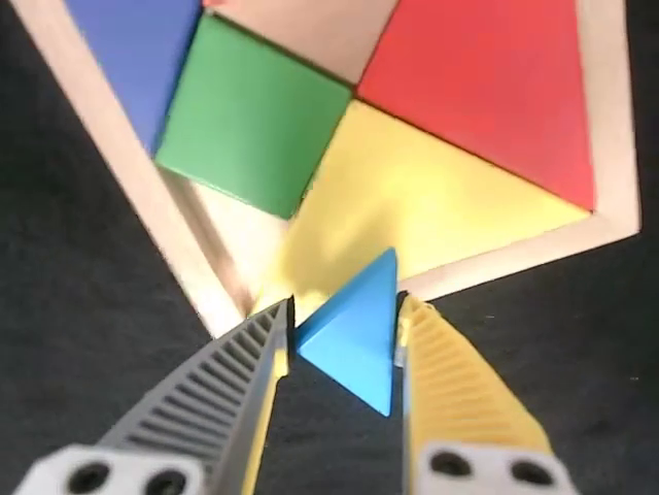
Q: I need to know which is nearer the camera, the light-blue tri at (x=355, y=331) or pixel (x=633, y=476).
A) pixel (x=633, y=476)
B) the light-blue tri at (x=355, y=331)
A: B) the light-blue tri at (x=355, y=331)
Q: Of pixel (x=37, y=272) and pixel (x=627, y=143), which sits deeper in the scene?
A) pixel (x=627, y=143)
B) pixel (x=37, y=272)
A: B) pixel (x=37, y=272)
Q: So how far is pixel (x=361, y=298) from the light-blue tri at (x=355, y=331)?
A) 7.6 centimetres
B) 3.9 centimetres
C) 1.0 centimetres
D) 2.0 centimetres
A: C) 1.0 centimetres
Q: Next, the distance between pixel (x=37, y=272) and pixel (x=601, y=32).
A) 7.1 centimetres
B) 15.6 centimetres
A: B) 15.6 centimetres
Q: Is it more than 20 centimetres from the camera to pixel (x=601, y=32)?
A) Yes
B) No
A: B) No
